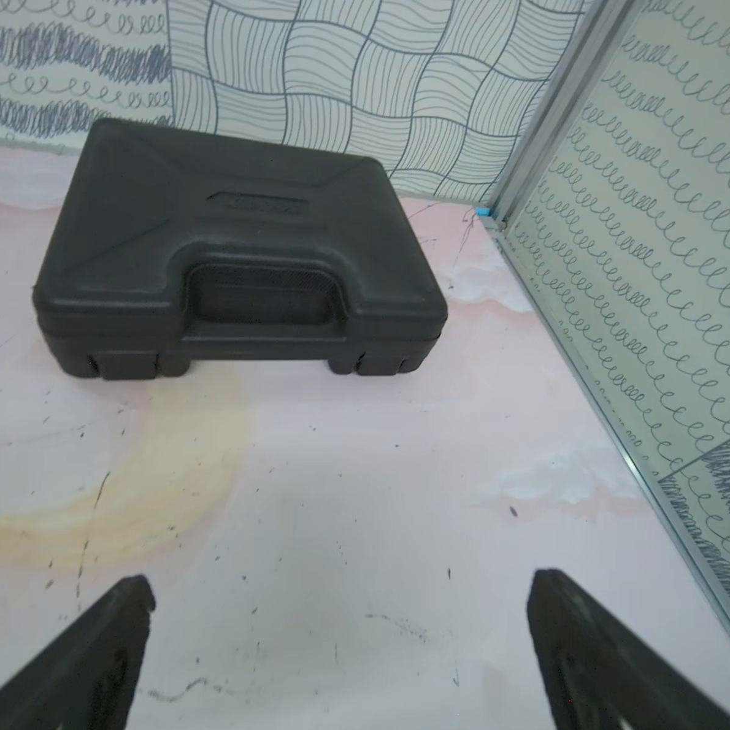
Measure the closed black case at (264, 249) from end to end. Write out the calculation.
True span ≈ 23.3 cm
Edge pixels: (47, 249), (421, 249)
Span in pixels = 421 - 47 = 374 px
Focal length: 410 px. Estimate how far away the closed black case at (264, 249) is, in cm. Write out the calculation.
Depth = focal length · true span / span in pixels = 410 · 23.3 / 374 = 25.5 cm
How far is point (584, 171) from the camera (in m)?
0.435
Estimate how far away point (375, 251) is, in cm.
28.8
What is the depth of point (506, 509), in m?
0.264
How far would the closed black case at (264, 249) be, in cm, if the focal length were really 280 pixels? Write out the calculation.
Depth = focal length · true span / span in pixels = 280 · 23.3 / 374 = 17.4 cm
